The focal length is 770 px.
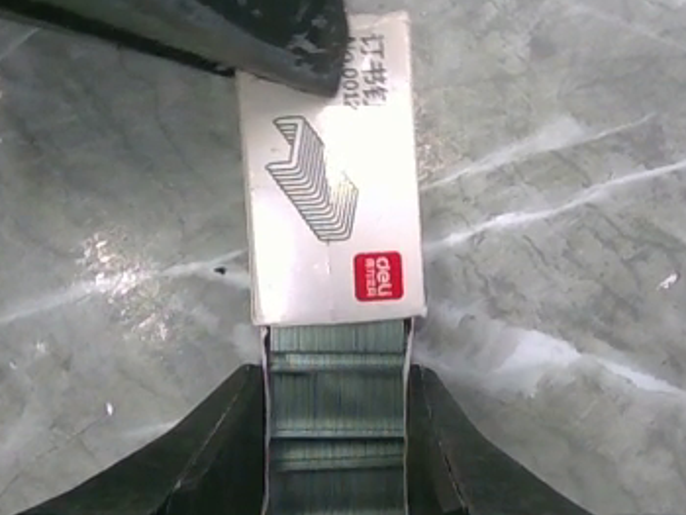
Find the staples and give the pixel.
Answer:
[336, 455]

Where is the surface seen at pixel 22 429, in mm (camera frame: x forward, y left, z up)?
(154, 64, -34)

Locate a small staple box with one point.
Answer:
(324, 196)

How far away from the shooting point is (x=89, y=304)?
0.502ft

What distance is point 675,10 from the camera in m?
0.15

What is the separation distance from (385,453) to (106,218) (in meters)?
0.07

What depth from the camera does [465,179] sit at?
15.1 cm

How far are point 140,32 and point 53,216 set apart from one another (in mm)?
68

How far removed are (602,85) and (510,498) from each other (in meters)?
0.10

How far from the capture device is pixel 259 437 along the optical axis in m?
0.13

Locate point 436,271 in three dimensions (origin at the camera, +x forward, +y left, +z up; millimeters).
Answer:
(151, -18, -3)

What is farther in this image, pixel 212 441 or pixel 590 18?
pixel 590 18

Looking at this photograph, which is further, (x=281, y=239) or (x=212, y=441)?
(x=281, y=239)

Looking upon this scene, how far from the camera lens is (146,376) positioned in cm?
15.3

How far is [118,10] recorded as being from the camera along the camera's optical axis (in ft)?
0.28

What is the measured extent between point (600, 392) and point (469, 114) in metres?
0.06

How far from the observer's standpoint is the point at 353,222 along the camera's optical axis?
136mm

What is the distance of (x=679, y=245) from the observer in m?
0.15
